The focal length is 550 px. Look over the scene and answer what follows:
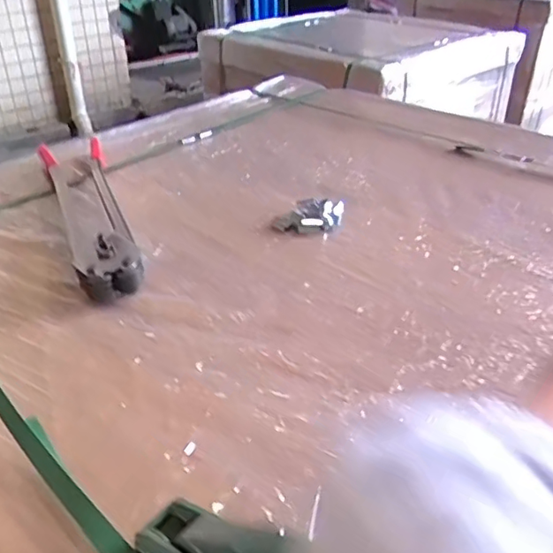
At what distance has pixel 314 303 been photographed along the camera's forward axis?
640 millimetres

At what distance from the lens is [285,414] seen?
0.491 m

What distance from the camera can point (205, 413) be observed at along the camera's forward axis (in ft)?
1.618

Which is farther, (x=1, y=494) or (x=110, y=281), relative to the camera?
(x=110, y=281)

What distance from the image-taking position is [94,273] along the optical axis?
2.068 feet

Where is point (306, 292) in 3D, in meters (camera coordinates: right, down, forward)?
(0.036, 0.019, 0.660)

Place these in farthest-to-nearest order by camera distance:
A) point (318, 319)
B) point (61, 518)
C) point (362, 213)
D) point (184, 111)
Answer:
point (184, 111), point (362, 213), point (318, 319), point (61, 518)

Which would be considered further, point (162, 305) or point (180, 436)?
point (162, 305)

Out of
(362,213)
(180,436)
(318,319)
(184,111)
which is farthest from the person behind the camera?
(184,111)

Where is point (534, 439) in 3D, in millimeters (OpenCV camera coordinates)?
(113, 71, 242)

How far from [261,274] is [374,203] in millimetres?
257

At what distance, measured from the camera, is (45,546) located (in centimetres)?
38.8

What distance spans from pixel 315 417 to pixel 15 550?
9.78 inches

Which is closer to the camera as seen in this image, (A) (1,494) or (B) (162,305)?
(A) (1,494)

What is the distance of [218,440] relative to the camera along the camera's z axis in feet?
1.540

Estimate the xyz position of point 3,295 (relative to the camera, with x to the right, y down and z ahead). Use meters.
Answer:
(-0.323, 0.023, 0.657)

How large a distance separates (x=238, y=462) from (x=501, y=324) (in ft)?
1.051

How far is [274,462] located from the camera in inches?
17.75

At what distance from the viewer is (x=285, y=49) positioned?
2133 mm

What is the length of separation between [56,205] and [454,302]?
1.950 feet

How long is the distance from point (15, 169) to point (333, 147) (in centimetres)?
58.6

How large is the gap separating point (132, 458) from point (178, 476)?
0.045m

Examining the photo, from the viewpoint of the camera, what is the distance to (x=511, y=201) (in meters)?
0.835
